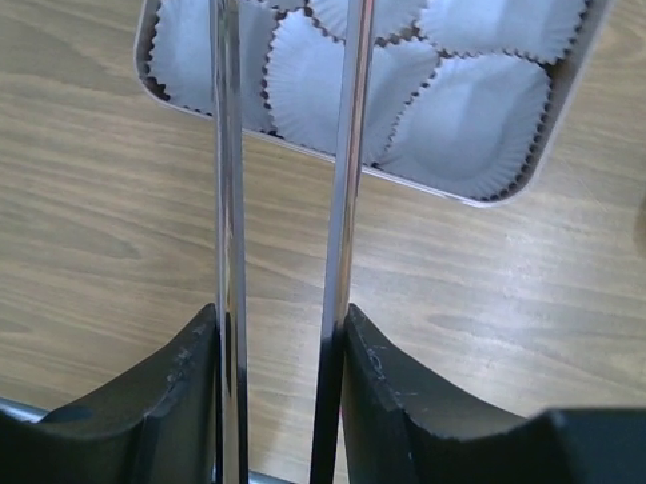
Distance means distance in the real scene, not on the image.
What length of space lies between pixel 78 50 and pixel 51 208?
9.2cm

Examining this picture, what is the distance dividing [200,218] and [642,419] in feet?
0.912

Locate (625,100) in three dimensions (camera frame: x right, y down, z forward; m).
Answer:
(0.153, -0.072, 0.275)

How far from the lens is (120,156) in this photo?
290mm

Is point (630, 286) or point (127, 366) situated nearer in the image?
point (630, 286)

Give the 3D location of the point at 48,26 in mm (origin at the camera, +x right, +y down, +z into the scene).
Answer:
(-149, -118, 275)

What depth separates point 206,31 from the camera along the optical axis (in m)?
0.263

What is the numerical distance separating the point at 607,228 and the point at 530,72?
100 mm

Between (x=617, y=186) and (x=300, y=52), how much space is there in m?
0.180

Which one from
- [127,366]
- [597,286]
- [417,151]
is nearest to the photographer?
[417,151]

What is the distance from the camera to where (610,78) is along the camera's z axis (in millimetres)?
272

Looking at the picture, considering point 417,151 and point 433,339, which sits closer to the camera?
point 417,151

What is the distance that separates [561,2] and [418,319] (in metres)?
0.175

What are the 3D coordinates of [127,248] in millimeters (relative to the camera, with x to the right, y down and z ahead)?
(-116, 4, 302)

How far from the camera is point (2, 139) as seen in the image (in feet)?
0.950

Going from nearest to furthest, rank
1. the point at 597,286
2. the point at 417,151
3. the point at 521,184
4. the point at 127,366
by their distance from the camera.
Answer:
the point at 521,184 → the point at 417,151 → the point at 597,286 → the point at 127,366

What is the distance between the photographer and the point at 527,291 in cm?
29.9

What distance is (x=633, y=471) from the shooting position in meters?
0.033

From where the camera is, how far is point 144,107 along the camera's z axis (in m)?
0.283

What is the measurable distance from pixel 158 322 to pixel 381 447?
259mm

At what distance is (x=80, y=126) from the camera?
286mm

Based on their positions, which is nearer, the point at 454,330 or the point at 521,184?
the point at 521,184

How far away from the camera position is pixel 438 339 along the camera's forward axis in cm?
30.8
